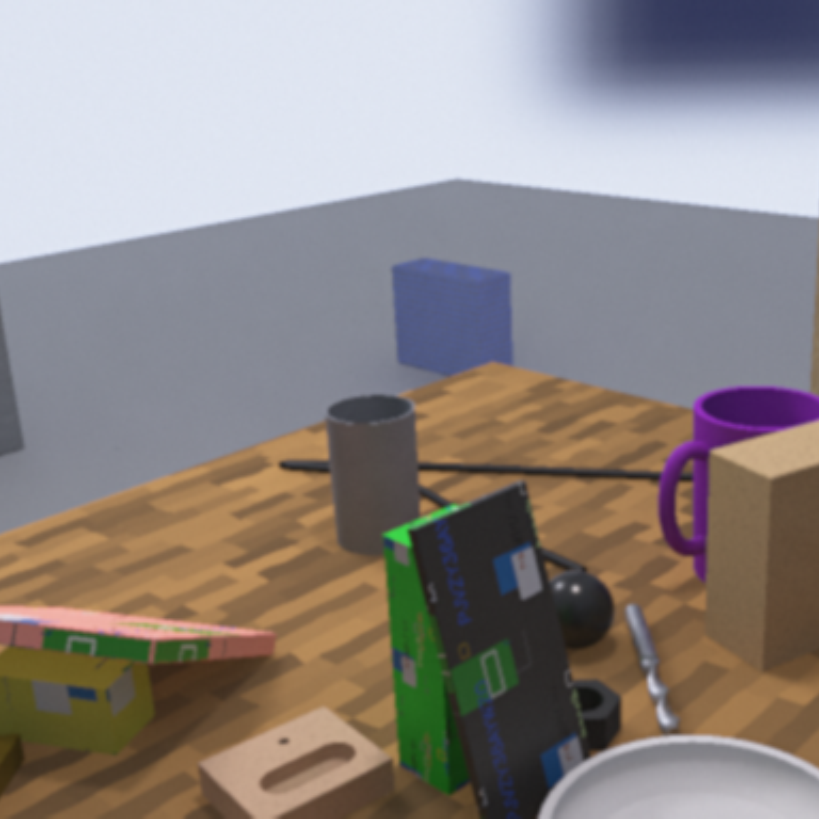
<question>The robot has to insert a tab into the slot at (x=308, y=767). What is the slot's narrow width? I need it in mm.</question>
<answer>about 18 millimeters</answer>
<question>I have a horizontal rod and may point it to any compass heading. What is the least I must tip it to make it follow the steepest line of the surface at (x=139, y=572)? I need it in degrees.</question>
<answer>about 0°</answer>
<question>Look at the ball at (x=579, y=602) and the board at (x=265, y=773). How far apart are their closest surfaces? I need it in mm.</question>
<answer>about 120 millimeters</answer>
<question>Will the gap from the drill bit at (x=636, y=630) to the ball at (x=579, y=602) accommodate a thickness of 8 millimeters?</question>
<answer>yes</answer>
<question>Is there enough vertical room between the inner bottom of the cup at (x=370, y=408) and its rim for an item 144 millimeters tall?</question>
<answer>no</answer>
